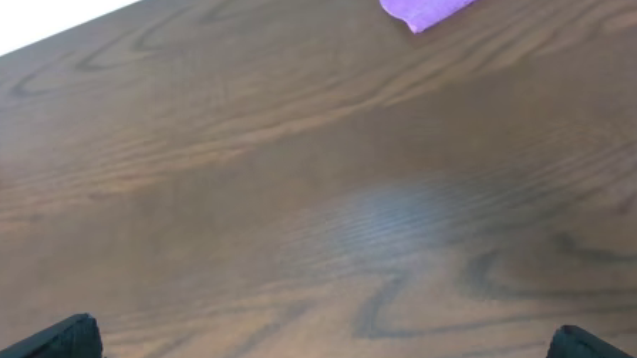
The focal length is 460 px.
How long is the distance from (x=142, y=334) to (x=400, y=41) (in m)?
0.40

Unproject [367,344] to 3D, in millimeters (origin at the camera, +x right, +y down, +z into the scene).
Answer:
(39, 131, 361)

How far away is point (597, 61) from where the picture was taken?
0.43 m

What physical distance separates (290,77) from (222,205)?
170 millimetres

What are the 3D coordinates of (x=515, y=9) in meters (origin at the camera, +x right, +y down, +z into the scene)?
(0.210, -0.181, 0.491)

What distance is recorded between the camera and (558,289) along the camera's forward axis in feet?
1.13

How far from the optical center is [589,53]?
1.439 feet

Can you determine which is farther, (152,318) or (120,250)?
(120,250)

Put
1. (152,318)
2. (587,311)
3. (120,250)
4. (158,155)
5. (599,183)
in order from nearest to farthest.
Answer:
(587,311), (599,183), (152,318), (120,250), (158,155)

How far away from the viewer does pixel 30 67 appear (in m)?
0.70

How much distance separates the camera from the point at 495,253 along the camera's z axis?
1.214 ft

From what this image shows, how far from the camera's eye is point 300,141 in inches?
19.00

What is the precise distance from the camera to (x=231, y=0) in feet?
2.09

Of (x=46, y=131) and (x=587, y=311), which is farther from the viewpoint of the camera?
(x=46, y=131)

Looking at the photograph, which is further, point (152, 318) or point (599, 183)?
point (152, 318)

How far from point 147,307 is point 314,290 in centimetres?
16.6

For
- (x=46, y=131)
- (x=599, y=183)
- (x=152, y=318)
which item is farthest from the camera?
(x=46, y=131)

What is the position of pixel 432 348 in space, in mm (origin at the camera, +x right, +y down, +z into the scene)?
(87, 130, 347)

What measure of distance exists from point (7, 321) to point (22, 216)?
0.13 metres

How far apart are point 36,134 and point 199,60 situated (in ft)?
0.80

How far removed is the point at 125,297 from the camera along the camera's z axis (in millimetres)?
446

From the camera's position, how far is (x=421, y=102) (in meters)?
0.46

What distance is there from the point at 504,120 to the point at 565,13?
0.476ft
